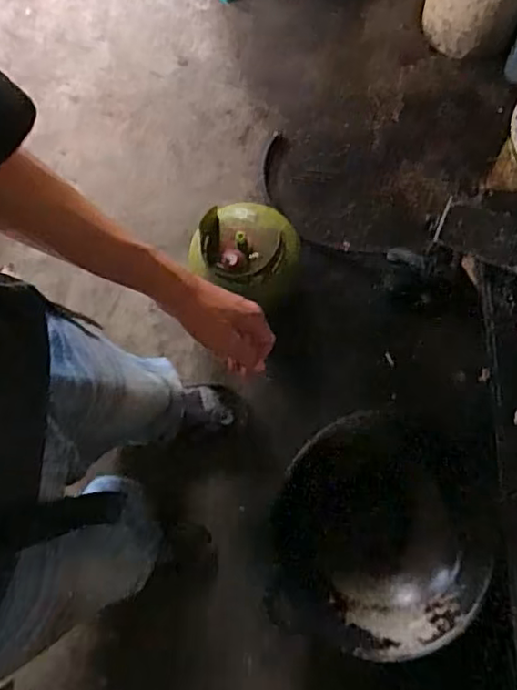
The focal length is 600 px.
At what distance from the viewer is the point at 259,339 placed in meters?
0.64

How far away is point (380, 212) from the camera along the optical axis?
1509 millimetres

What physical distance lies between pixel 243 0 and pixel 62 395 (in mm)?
1590

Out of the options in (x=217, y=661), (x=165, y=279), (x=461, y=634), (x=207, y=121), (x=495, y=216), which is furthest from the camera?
(x=207, y=121)

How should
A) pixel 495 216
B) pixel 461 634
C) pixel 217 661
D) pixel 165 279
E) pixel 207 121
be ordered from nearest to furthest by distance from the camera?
pixel 165 279
pixel 495 216
pixel 461 634
pixel 217 661
pixel 207 121

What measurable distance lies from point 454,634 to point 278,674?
352 mm

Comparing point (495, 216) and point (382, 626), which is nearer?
point (495, 216)

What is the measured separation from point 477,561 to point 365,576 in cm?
22.4

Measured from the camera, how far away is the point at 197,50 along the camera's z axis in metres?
1.64

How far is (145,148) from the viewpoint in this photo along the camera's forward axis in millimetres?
1644

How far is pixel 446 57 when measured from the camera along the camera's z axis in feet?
5.24

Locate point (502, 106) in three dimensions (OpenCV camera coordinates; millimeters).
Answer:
(684, -670, 1552)

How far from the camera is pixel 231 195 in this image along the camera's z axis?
5.275ft

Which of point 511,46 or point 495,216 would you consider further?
point 511,46

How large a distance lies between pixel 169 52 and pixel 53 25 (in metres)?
0.40

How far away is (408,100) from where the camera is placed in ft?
5.55

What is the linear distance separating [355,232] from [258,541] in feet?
2.49

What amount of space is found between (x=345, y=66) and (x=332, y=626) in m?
1.44

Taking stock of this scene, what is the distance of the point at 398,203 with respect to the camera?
1.51 metres

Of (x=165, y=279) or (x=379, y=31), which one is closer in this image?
(x=165, y=279)

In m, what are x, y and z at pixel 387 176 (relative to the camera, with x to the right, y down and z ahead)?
(0.346, -0.460, 1.537)

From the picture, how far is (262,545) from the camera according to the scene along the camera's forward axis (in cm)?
142.6

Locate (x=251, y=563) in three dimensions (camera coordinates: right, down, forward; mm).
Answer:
(-14, 450, 1421)
